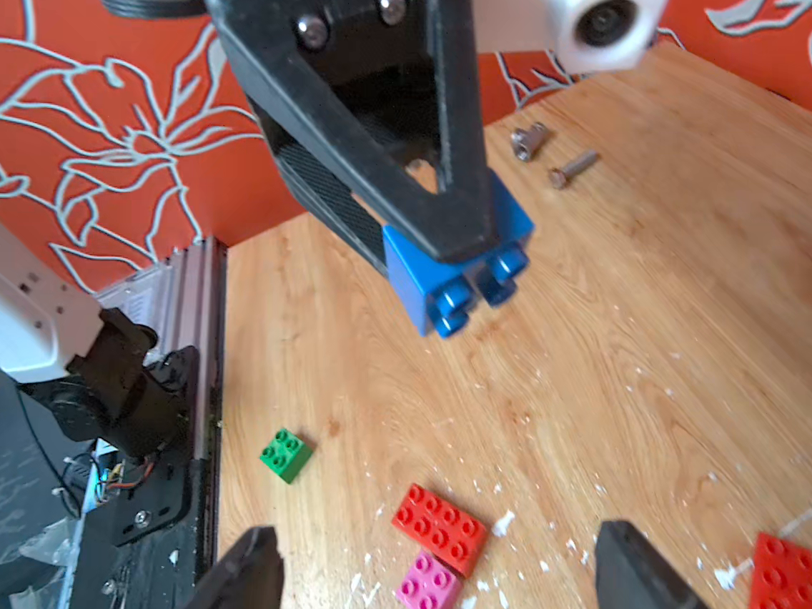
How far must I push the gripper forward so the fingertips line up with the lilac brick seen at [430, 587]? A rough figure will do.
Still 0.14m.
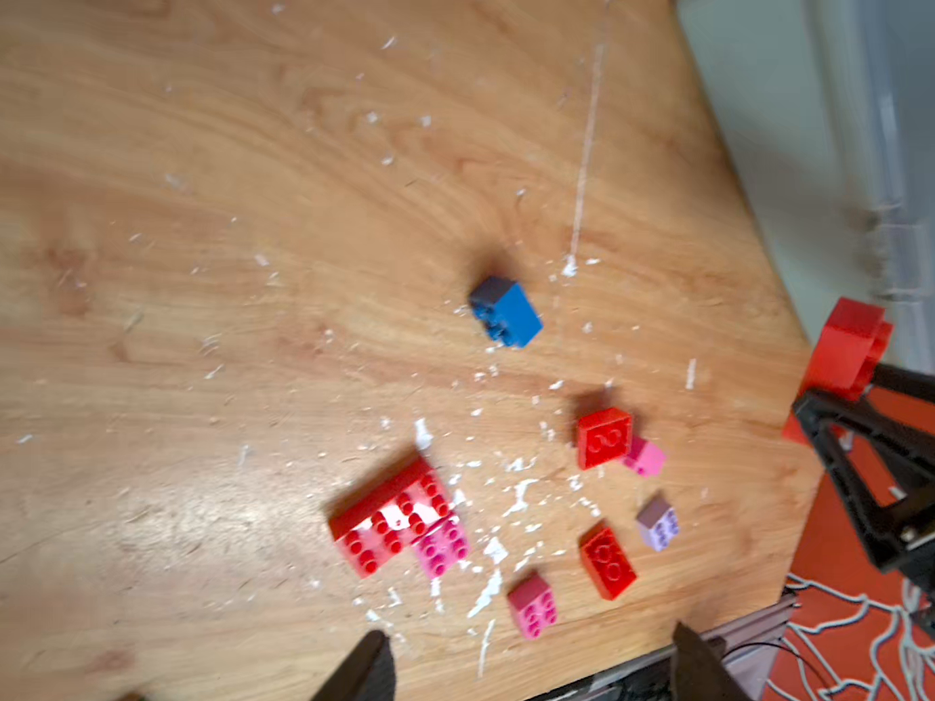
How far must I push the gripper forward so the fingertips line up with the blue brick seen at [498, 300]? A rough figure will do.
Still 0.18m.
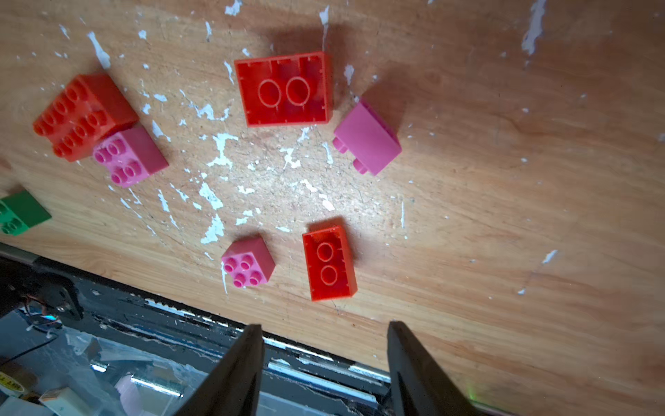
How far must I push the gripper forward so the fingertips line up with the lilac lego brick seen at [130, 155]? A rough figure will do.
Still 0.10m.
